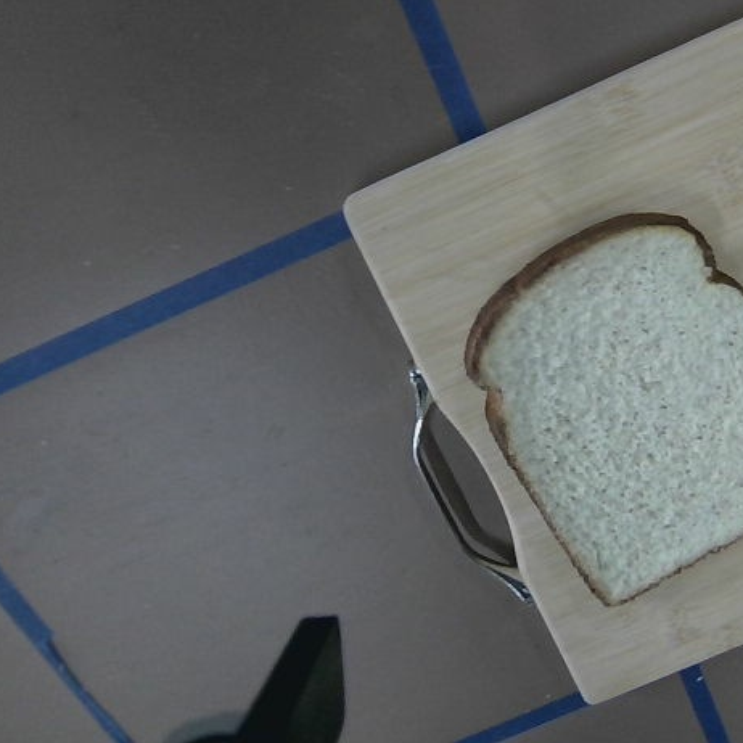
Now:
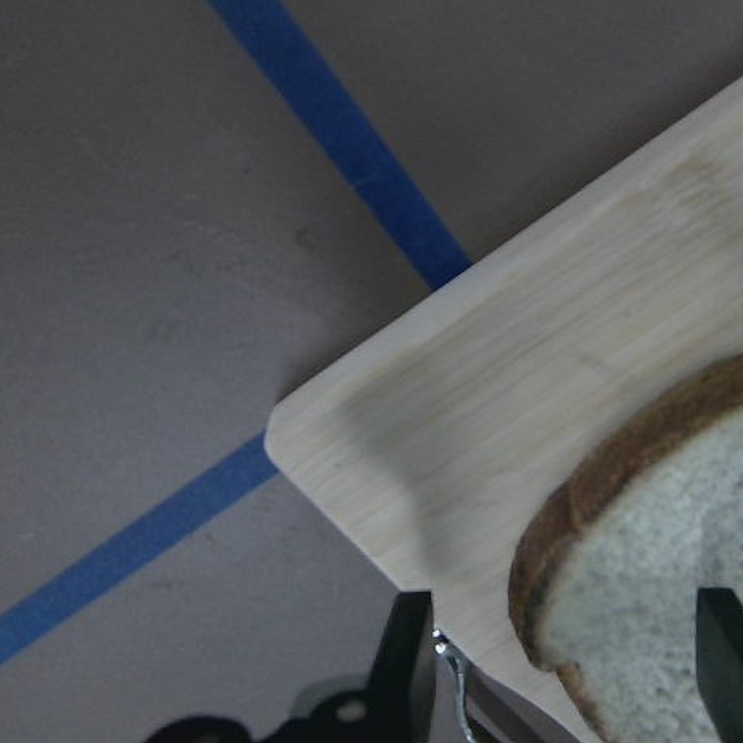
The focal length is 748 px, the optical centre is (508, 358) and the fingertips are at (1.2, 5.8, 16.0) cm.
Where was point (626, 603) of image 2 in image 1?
[537, 356]
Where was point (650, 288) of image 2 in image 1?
[586, 159]
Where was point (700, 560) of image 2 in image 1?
[587, 335]
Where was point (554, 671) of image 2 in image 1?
[485, 389]
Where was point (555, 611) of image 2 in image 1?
[493, 348]
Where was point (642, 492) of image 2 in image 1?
[559, 277]
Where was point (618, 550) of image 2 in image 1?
[539, 315]
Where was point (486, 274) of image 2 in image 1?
[494, 133]
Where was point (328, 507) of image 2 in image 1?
[370, 256]
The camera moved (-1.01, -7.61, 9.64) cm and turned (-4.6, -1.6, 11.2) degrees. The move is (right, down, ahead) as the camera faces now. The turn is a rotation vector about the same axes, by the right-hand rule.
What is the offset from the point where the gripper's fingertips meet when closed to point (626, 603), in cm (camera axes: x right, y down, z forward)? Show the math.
Same point in image 1: (537, 356)
Lens distortion: small
With the camera's turn undone = (537, 356) rotated by (4.6, 1.6, -11.2) degrees = (551, 288)
Shift in y = 288 - 603 = -315 px
Pixels from centre = 288 - 358 = -70 px
Depth = (focal length × move down - pixels from centre × move ahead) / shift = (748 × (-7.61) - (-70) × 9.64) / (-315) = (-5692.28 - (-674.8)) / (-315) = -5017.48 / (-315) = 15.9 cm
Right of the camera = (x - centre x) × depth / focal length = (626 - 508) × 15.9 / 748 = 2.5 cm
Down from the camera = (y - centre y) × depth / focal length = (603 - 358) × 15.9 / 748 = 5.2 cm
Offset = (right, down, depth) - fingertips = (2.5, 5.2, 15.9) - (1.2, 5.8, 16.0) = (1.3, -0.6, -0.1) cm
Between the fingers? yes
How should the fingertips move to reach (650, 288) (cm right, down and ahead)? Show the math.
Same point in image 1: (586, 159)
Lens distortion: small
With the camera's turn undone = (586, 159) rotated by (4.6, 1.6, -11.2) degrees = (562, 79)
Shift in y = 79 - 288 = -209 px
Pixels from centre = 79 - 358 = -279 px
Depth = (focal length × move down - pixels from centre × move ahead) / shift = (748 × (-7.61) - (-279) × 9.64) / (-209) = (-5692.28 - (-2689.56)) / (-209) = -3002.72 / (-209) = 14.4 cm
Right of the camera = (x - centre x) × depth / focal length = (650 - 508) × 14.4 / 748 = 2.7 cm
Down from the camera = (y - centre y) × depth / focal length = (288 - 358) × 14.4 / 748 = -1.3 cm
Offset = (right, down, depth) - fingertips = (2.7, -1.3, 14.4) - (1.2, 5.8, 16.0) = (1.5, -7.1, -1.6) cm
Between the fingers? no
